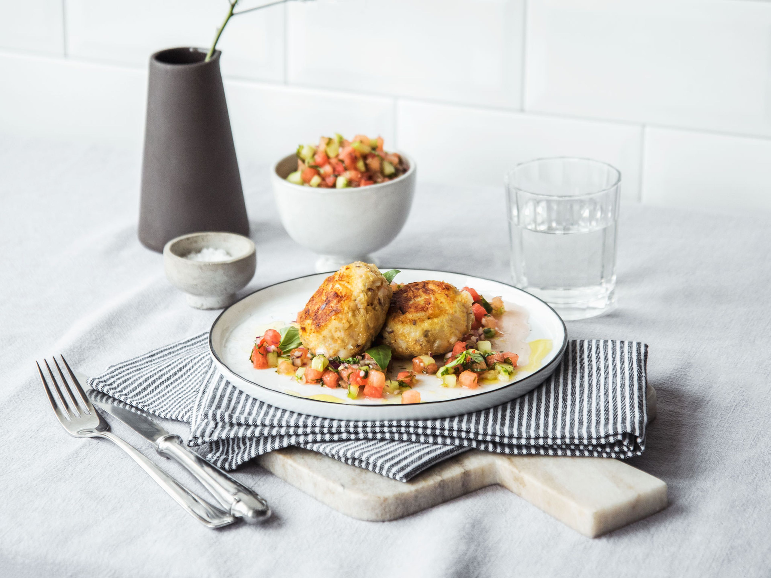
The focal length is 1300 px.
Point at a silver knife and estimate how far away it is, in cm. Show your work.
Position in the image: (190, 462)
Endpoints: (92, 389), (266, 519)
Size in pixels = √((266 - 92)² + (519 - 389)²) = 217 px
Physical size ≈ 12.8 cm
Distance = focal length × physical size / size in pixels = 1300 × 12.8 / 217 = 76.7 cm
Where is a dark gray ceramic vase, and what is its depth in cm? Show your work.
Position in the image: (188, 151)
Endpoints: (185, 48), (191, 231)
Size in pixels = √((191 - 185)² + (231 - 48)²) = 183 px
Physical size ≈ 15.5 cm
Distance = focal length × physical size / size in pixels = 1300 × 15.5 / 183 = 110.1 cm
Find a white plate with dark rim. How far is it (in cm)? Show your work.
Position in the image: (335, 401)
Endpoints: (212, 352), (560, 355)
Size in pixels = √((560 - 212)² + (355 - 352)²) = 348 px
Physical size ≈ 22.6 cm
Distance = focal length × physical size / size in pixels = 1300 × 22.6 / 348 = 84.4 cm
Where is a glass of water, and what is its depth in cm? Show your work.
Position in the image: (564, 233)
Endpoints: (555, 159), (577, 318)
Size in pixels = √((577 - 555)² + (318 - 159)²) = 161 px
Physical size ≈ 12.1 cm
Distance = focal length × physical size / size in pixels = 1300 × 12.1 / 161 = 97.7 cm
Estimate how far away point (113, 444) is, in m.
0.821
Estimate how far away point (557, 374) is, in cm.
83.6
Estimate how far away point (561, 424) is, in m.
0.778
